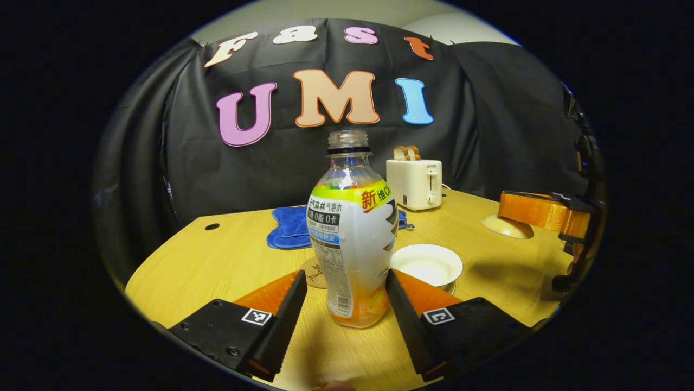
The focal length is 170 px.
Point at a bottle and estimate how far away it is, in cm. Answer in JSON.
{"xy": [352, 239], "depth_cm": 9.3}
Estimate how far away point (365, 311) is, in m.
0.118
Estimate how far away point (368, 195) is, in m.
0.095
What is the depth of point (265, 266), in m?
0.261
